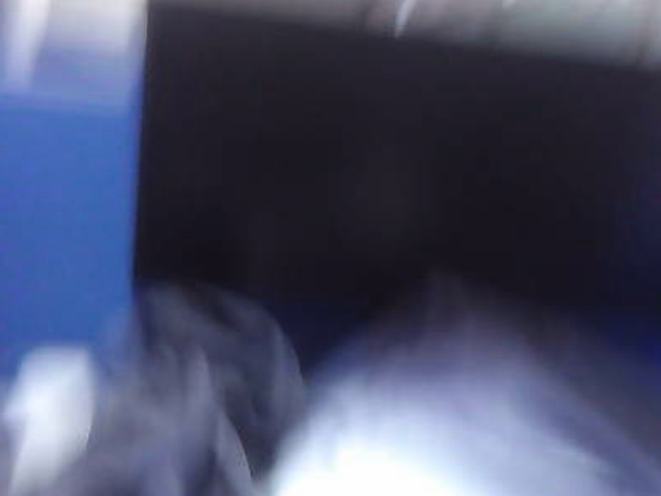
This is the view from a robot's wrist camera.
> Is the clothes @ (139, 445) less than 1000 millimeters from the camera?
Yes
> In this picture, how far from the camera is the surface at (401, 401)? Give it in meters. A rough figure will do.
Roughly 0.57 meters
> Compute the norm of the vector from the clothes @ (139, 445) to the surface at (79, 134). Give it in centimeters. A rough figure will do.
Roughly 43 centimeters
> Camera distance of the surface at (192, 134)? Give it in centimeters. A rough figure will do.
Roughly 70 centimeters
